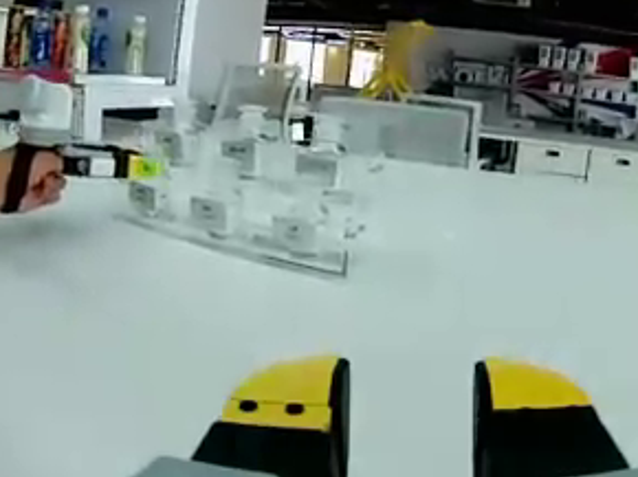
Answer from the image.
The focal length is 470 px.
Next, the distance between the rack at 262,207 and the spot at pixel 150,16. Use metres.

Straight line: 1.056m.

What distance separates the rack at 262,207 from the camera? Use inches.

20.5in, roughly.

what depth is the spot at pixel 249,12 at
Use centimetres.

Estimated at 341.8cm.

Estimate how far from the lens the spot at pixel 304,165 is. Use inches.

20.5in from the camera.

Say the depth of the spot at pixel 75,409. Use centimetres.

Looks like 24.8cm.

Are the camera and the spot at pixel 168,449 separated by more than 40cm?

No

